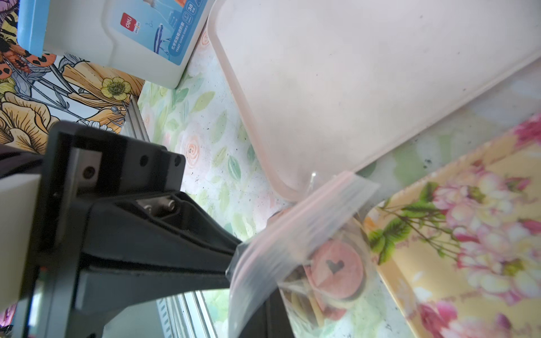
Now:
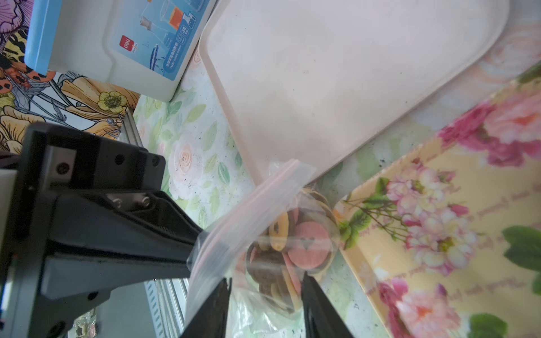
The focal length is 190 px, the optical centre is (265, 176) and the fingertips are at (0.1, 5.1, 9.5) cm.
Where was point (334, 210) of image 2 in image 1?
[366, 218]
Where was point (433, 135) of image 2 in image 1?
[506, 132]
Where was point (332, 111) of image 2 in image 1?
[364, 101]
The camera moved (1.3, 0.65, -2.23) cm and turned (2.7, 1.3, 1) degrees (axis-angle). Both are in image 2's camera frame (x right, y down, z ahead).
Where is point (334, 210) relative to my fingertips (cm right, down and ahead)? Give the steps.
Match in image 1: (366, 218)
Lens distortion: small
Without the rotation = (366, 218) rotated by (-2.7, -1.3, -1) degrees = (362, 225)
Parallax in x = 362 - 334 = 28 px
Pixels from centre = 362 - 265 = 97 px
Depth = (focal length × move right - pixels from centre × move ahead) / parallax = (190 × 1.3 - 97 × (-2.23)) / 28 = (247 - (-216.31)) / 28 = 463.31 / 28 = 16.5 cm
Right of the camera ≈ 6.0 cm
Down from the camera ≈ 2.7 cm
From the fingertips = (right, down, depth) - fingertips = (6.0, 2.7, 16.5) - (0.1, 5.1, 9.5) = (5.9, -2.4, 7.0) cm
Between the fingers? no
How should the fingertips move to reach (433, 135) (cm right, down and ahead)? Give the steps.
Match in image 1: (506, 132)
Lens distortion: small
Without the rotation = (506, 132) rotated by (-2.7, -1.3, -1) degrees = (492, 138)
Parallax in x = 492 - 433 = 59 px
Pixels from centre = 492 - 265 = 227 px
Depth = (focal length × move right - pixels from centre × move ahead) / parallax = (190 × 1.3 - 227 × (-2.23)) / 59 = (247 - (-506.21)) / 59 = 753.21 / 59 = 12.8 cm
Right of the camera ≈ 11.4 cm
Down from the camera ≈ -2.6 cm
From the fingertips = (right, down, depth) - fingertips = (11.4, -2.6, 12.8) - (0.1, 5.1, 9.5) = (11.3, -7.7, 3.3) cm
Between the fingers? no
